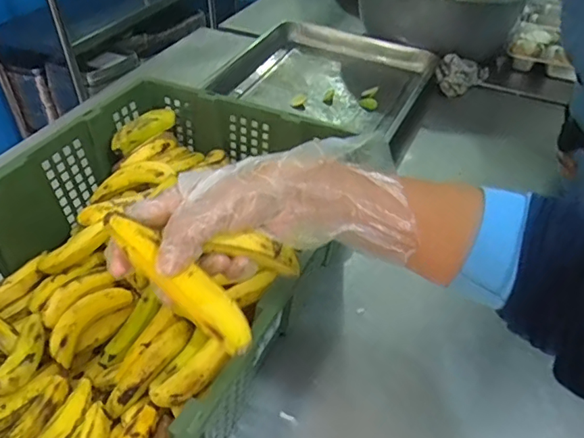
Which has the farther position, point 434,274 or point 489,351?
point 489,351

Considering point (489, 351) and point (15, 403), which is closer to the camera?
point (15, 403)

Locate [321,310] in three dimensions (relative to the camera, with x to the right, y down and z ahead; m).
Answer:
(0.038, 0.118, 0.661)

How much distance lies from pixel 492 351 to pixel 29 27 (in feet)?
7.312

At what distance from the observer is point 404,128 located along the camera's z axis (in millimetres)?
955

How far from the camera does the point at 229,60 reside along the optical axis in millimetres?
1203

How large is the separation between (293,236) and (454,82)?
89.2 centimetres

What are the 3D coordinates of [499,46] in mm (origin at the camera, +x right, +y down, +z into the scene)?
(519, -429, 1282)

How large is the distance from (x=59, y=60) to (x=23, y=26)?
20.5cm

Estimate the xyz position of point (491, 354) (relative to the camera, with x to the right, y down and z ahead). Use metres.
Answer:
(0.241, 0.164, 0.621)

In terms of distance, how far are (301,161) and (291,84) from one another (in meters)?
0.836

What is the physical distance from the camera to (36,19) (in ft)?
6.970

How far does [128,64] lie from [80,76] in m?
0.233

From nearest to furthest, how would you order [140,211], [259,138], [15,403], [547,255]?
[547,255], [140,211], [15,403], [259,138]

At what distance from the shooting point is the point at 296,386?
58.0 cm

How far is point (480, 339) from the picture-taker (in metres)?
0.631

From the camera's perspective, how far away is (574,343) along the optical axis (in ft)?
1.089

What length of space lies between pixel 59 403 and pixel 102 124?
39.7cm

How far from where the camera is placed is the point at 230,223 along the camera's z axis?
1.154 feet

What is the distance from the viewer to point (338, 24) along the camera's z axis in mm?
1595

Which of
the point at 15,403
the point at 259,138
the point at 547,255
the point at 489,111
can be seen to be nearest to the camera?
the point at 547,255

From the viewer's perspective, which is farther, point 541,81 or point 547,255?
point 541,81

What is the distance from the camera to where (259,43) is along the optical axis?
1.261 meters
